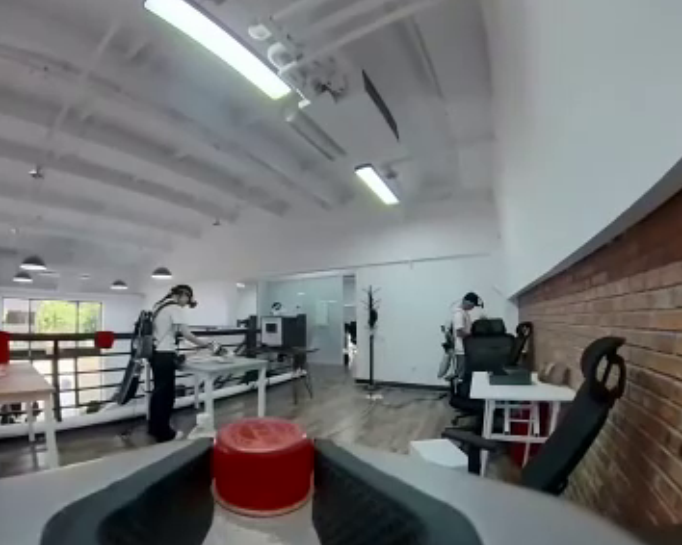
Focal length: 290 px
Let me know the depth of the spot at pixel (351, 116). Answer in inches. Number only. 91.1
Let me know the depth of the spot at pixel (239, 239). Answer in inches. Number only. 242.8
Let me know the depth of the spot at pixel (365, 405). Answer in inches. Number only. 150.6
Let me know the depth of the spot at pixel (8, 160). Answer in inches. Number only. 92.8
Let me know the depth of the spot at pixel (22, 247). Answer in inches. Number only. 144.8
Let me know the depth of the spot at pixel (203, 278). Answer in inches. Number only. 212.9
